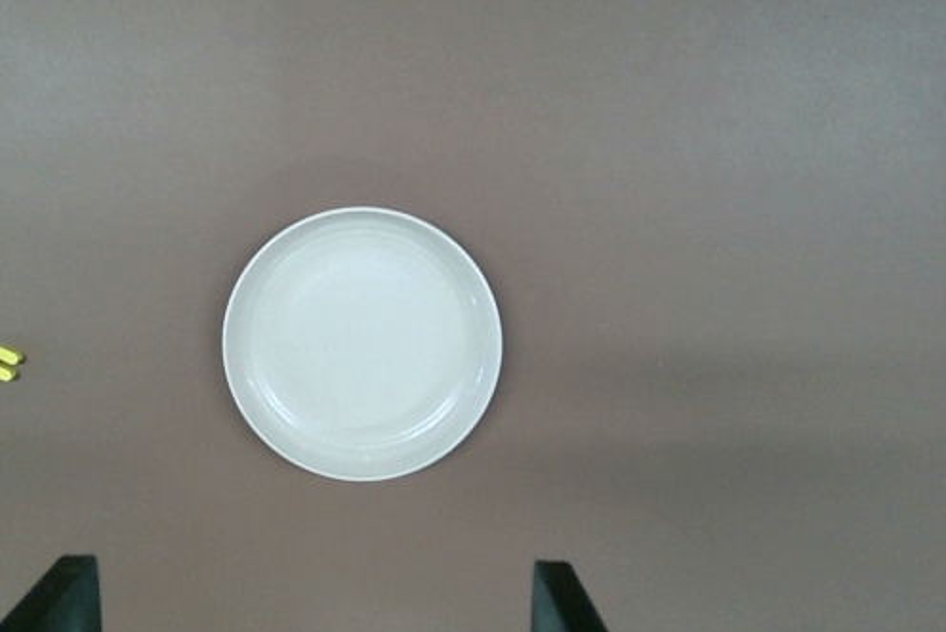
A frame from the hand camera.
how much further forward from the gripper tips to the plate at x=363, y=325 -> 379mm.
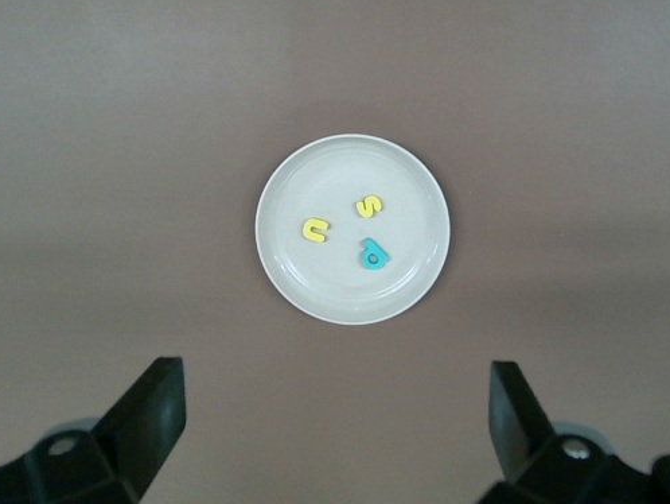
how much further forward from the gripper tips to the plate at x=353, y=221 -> 384mm.
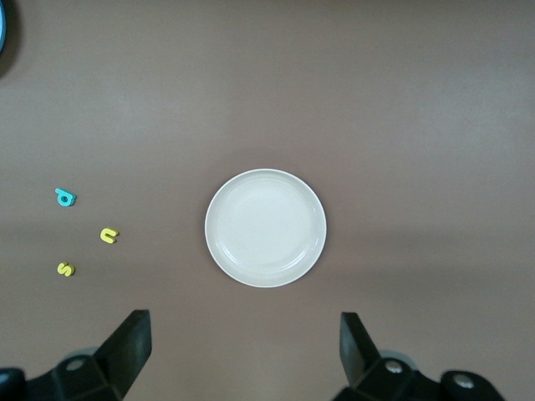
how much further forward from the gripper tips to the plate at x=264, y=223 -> 382mm.
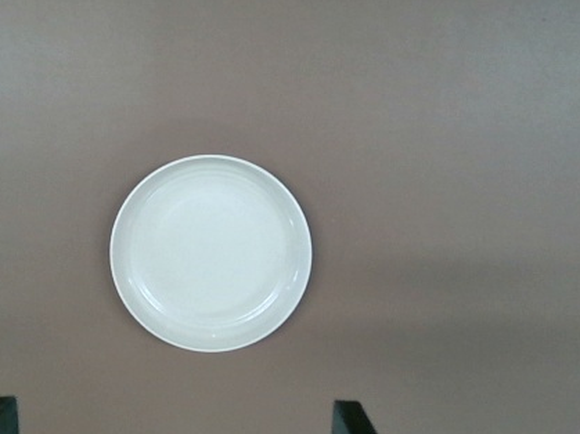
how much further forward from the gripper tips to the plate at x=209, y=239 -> 380mm.
